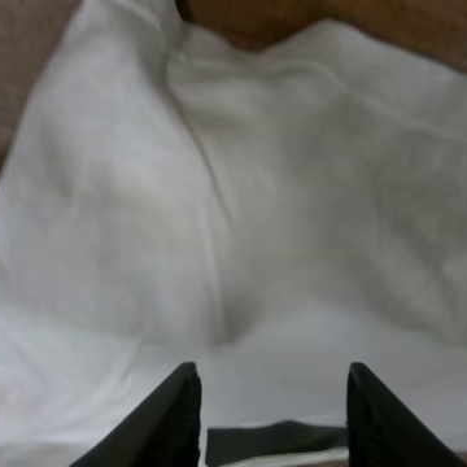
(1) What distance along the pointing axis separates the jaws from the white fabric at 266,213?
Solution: Roughly 0.064 meters.
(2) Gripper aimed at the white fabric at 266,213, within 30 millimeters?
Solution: Yes
